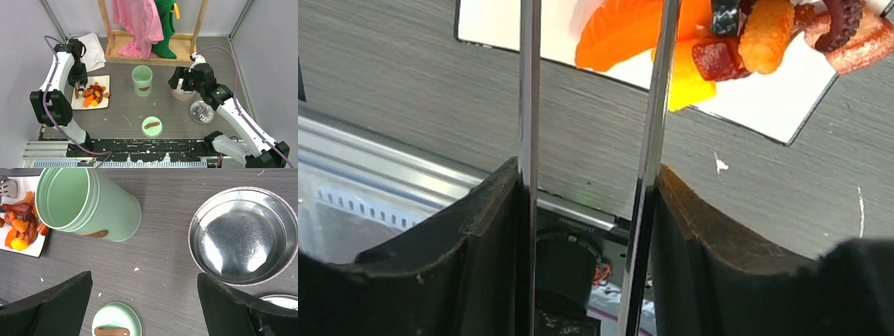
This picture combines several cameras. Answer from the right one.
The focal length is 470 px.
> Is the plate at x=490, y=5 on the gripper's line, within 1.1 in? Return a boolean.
False
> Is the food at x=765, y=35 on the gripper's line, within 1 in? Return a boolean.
False
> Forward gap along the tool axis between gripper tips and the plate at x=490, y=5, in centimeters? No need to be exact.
Around 13 cm
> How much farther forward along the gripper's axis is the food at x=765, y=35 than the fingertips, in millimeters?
Around 71 mm
